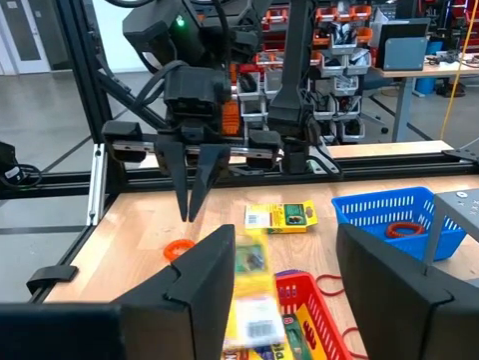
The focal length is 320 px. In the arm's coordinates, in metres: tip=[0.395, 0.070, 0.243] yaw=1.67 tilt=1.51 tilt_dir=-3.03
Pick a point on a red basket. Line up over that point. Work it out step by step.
Red basket: at (297, 289)
Spot straight below the gripper: below the image
Gap right in the image ≈ 0.018 m
Gap up in the image ≈ 0.175 m
Image right, in the arm's axes = (cos(yaw), sin(yaw)) = (cos(1.67), sin(1.67)) = (-0.099, 0.995)
Image up, in the arm's axes = (-sin(yaw), cos(yaw)) = (-0.995, -0.099)
Move = gap right × image right + gap up × image up = 0.018 × (-0.099, 0.995) + 0.175 × (-0.995, -0.099) = (-0.176, 0.001) m
Goal = tip + move = (0.395, 0.070) + (-0.176, 0.001) = (0.219, 0.071) m
Length of the move = √((-0.176)² + 0.001²) = 0.176 m
Lined up before the move (within 0.02 m)? 0.176 ≥ 0.02, so no
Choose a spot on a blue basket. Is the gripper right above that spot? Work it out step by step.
Blue basket: at (368, 210)
Spot straight below the gripper: below the image
Gap right in the image ≈ 0.145 m
Gap up in the image ≈ 0.339 m
Image right, in the arm's axes = (cos(yaw), sin(yaw)) = (cos(1.67), sin(1.67)) = (-0.099, 0.995)
Image up, in the arm's axes = (-sin(yaw), cos(yaw)) = (-0.995, -0.099)
Move = gap right × image right + gap up × image up = 0.145 × (-0.099, 0.995) + 0.339 × (-0.995, -0.099) = (-0.352, 0.111) m
Goal = tip + move = (0.395, 0.070) + (-0.352, 0.111) = (0.043, 0.181) m
Length of the move = √((-0.352)² + 0.111²) = 0.369 m
Lined up (within 0.02 m)? 0.369 ≥ 0.02, so no
